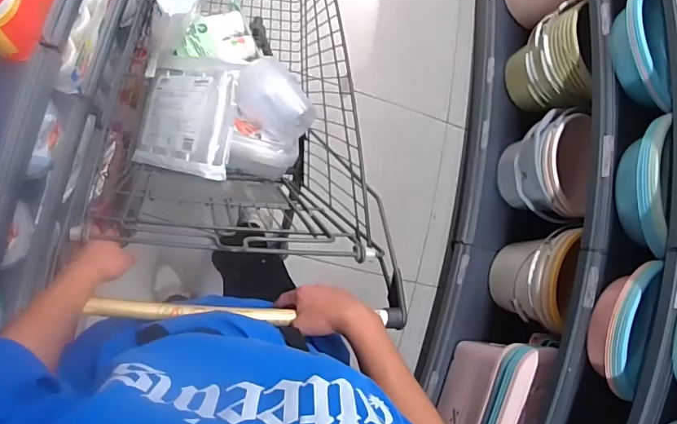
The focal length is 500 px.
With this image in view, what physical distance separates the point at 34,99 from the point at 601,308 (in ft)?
4.467

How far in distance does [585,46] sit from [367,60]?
82.8 centimetres

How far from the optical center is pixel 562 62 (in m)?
1.537

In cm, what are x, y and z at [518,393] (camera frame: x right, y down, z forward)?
(55.8, 54.1, 136.7)

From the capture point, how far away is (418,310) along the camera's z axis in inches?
74.11

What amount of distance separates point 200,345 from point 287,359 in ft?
0.316

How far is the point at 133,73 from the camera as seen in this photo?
1.170 m

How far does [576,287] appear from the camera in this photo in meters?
1.271

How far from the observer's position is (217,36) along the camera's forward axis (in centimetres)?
115.9

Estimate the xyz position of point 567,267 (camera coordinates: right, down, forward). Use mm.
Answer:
(719, 186, 1441)

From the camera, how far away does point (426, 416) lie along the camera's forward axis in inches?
21.94

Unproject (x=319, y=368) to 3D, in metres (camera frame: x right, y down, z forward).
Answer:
(-0.012, 0.142, 0.443)

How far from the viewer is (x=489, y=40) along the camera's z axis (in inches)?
74.89

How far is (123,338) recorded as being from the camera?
0.614m

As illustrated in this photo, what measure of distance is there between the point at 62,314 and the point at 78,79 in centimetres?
47.2

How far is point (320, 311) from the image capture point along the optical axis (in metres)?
0.662
